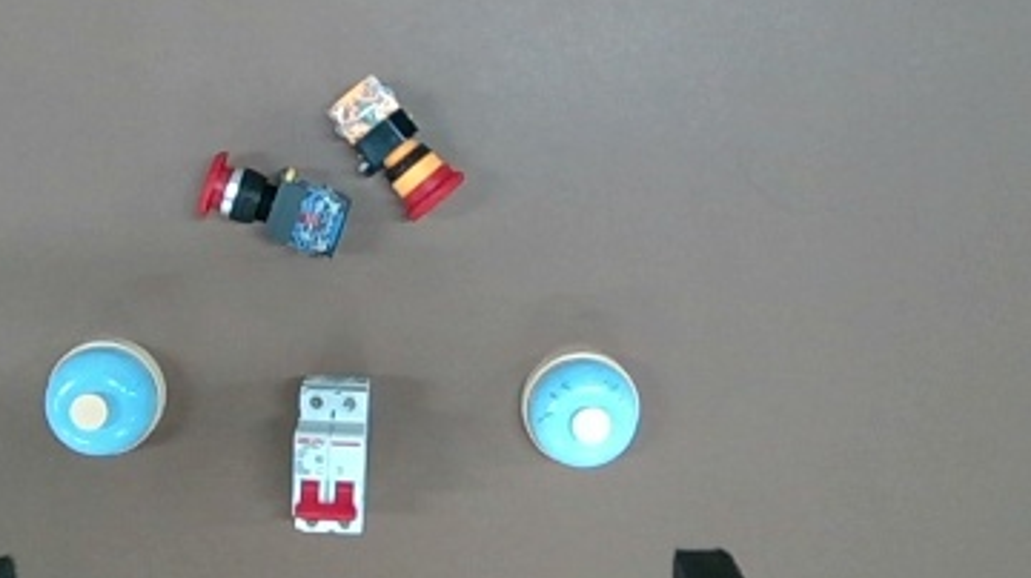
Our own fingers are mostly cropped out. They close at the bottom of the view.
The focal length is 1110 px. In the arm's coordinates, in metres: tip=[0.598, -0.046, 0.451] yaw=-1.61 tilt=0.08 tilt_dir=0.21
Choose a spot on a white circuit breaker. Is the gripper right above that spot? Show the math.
White circuit breaker: at (333, 402)
Going straight down, the gripper lands at: (409, 248)
Offset right in the image ≈ -0.040 m
Offset up in the image ≈ -0.077 m
Image right, in the arm's axes = (cos(yaw), sin(yaw)) = (cos(-1.61), sin(-1.61)) = (-0.039, -0.999)
Image up, in the arm's axes = (-sin(yaw), cos(yaw)) = (0.999, -0.039)
Move = offset right · image right + offset up · image up = -0.040 · (-0.039, -0.999) + (-0.077) · (0.999, -0.039) = (-0.075, 0.043) m
Target = tip + move = (0.598, -0.046) + (-0.075, 0.043) = (0.523, -0.003) m
Length of the move = √((-0.075)² + 0.043²) = 0.086 m
Lined up (within 0.02 m)? 0.086 ≥ 0.02, so no
